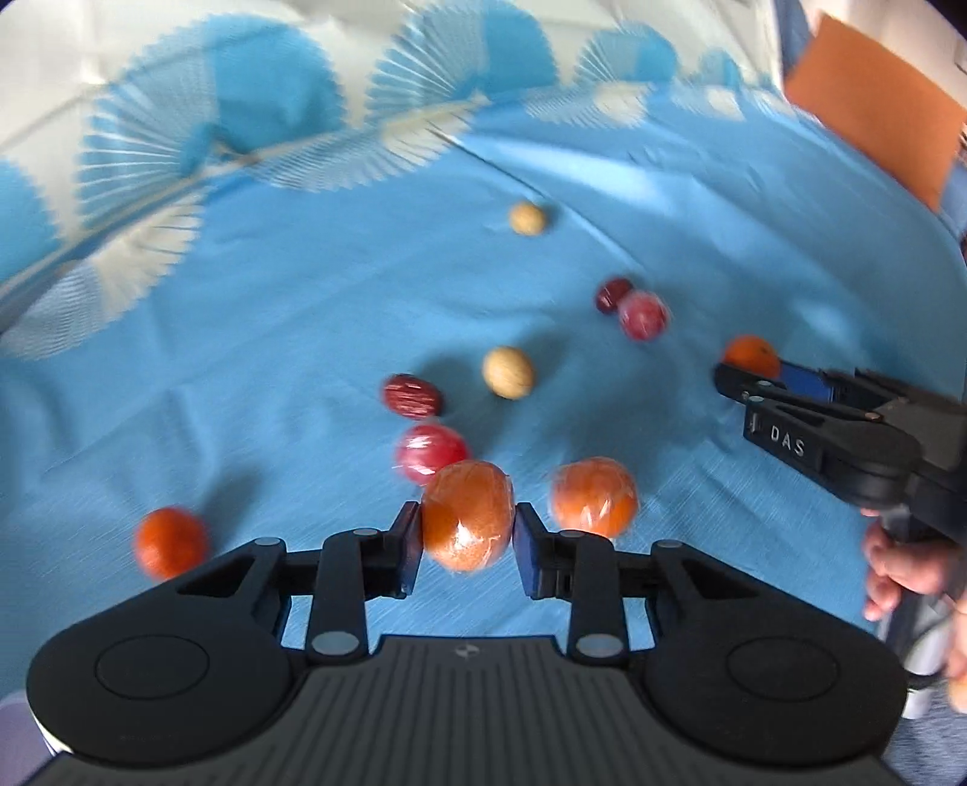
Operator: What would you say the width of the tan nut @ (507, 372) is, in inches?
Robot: 1.0 in.
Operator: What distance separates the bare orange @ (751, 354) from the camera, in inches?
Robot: 8.4 in.
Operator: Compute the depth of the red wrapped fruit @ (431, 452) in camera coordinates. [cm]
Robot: 20.0 cm.
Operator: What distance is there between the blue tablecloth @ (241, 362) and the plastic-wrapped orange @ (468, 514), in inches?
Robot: 7.5 in.
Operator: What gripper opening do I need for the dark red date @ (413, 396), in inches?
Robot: 0.8 in.
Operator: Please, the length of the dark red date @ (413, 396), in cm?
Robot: 3.3 cm.
